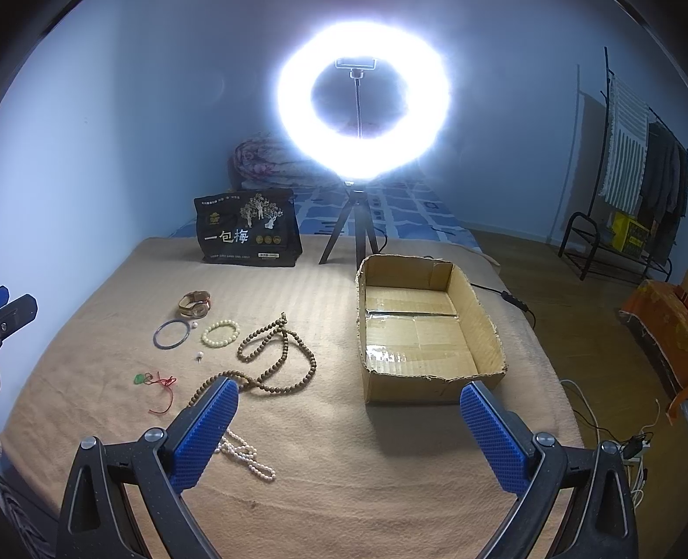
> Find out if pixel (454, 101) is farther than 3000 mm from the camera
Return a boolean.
False
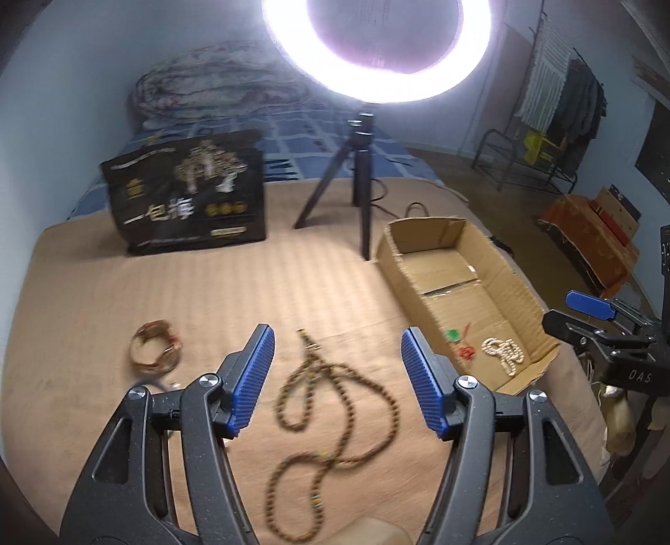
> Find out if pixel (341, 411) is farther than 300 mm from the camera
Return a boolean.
False
